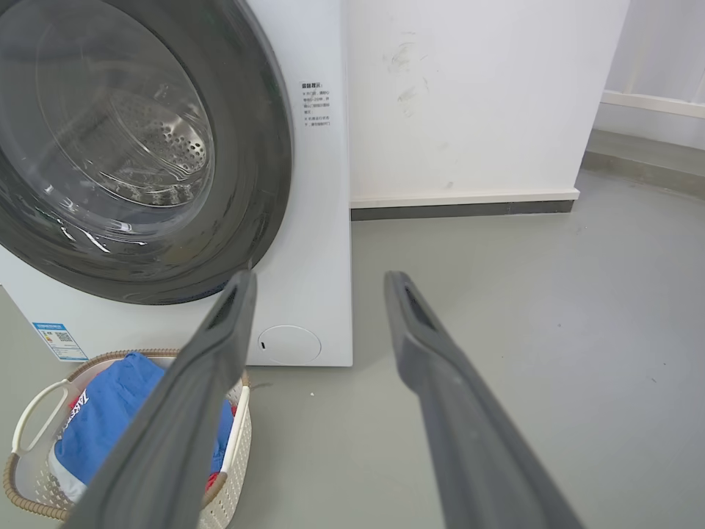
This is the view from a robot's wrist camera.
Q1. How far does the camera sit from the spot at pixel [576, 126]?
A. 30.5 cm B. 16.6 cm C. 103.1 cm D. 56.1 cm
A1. C

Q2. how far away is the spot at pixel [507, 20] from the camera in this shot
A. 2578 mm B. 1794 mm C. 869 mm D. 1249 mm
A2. C

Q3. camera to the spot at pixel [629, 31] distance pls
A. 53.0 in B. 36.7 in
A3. A

